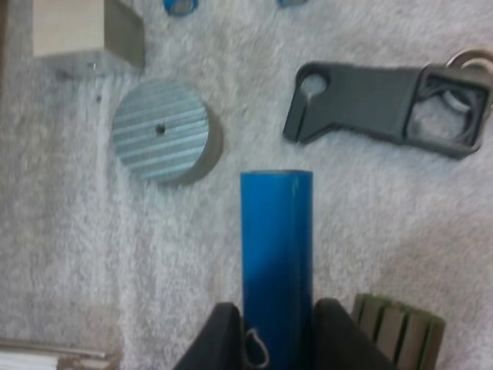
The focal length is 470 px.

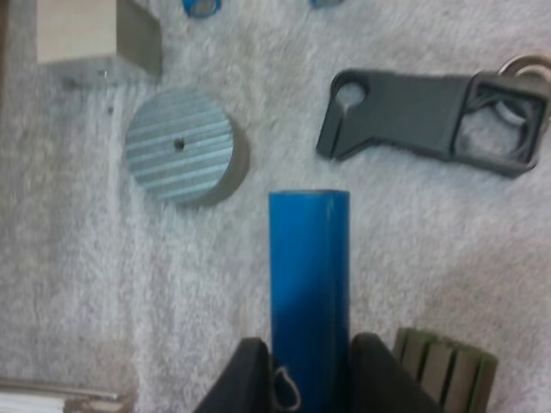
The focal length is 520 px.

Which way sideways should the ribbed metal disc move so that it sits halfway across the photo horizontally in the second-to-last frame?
right
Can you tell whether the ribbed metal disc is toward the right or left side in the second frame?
left
